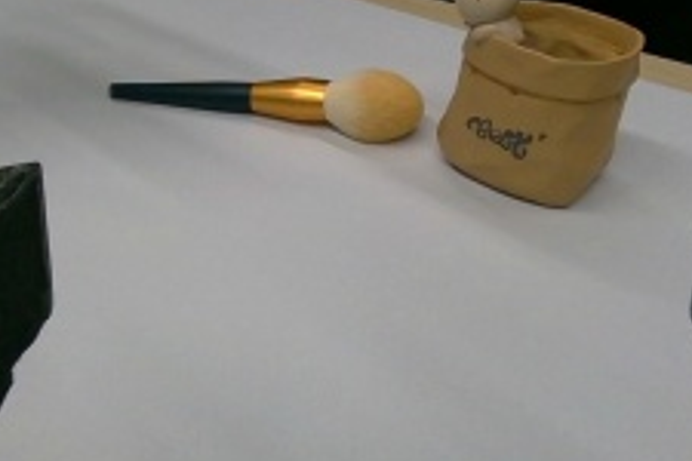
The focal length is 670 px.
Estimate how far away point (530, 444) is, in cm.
21.1
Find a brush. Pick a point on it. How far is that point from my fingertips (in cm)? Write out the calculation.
Where the fingertips would meet: pixel (356, 174), depth ~ 11.2 cm
Brush: pixel (364, 102), depth ~ 35.6 cm
Ahead = object depth - fingertip depth = 35.6 - 11.2 = 24.4 cm
Right of the fingertips ~ 2.4 cm
Down from the fingertips ~ -2.4 cm
Straight-line distance = sqrt(ahead**2 + right**2 + down**2) = sqrt(24.4**2 + 2.4**2 + (-2.4)**2) = 24.6 cm
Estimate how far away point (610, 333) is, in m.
0.25
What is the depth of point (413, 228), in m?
0.30
